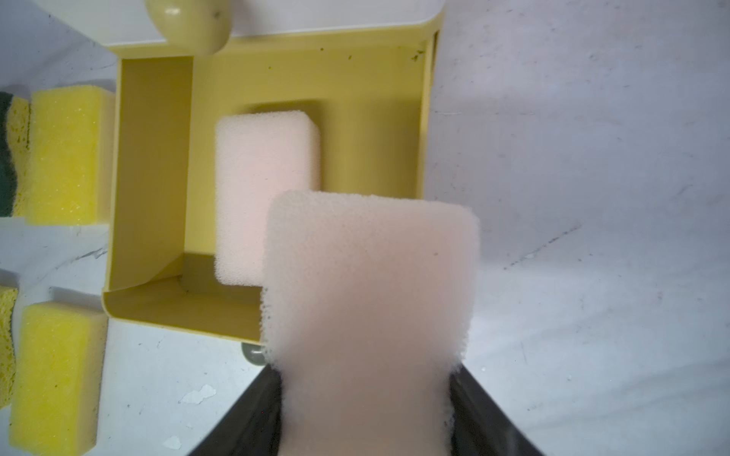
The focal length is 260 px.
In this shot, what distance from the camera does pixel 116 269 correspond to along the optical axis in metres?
0.164

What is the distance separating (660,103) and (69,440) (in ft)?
1.659

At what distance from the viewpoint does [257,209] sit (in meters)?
0.174

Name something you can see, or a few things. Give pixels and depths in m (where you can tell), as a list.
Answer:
- open yellow drawer (150, 158): 0.182 m
- dark knob (253, 352): 0.164 m
- pink sponge (371, 276)

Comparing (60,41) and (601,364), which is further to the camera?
(60,41)

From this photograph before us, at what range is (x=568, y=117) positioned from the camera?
0.564ft

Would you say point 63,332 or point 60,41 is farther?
point 60,41

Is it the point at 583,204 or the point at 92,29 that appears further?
the point at 583,204

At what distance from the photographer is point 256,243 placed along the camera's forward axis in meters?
0.174

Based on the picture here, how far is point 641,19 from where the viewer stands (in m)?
0.166

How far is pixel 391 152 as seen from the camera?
188 mm

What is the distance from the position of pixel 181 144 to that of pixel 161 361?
17.6cm

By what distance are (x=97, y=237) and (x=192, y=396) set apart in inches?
6.46

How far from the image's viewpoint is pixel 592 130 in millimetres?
169

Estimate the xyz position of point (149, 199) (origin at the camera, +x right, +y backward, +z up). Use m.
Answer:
(-0.151, -0.183, 0.015)

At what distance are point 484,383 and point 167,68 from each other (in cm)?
31.1

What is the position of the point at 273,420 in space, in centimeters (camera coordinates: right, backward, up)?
(-2.7, -7.9, -5.7)

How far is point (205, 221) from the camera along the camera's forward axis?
0.213 m
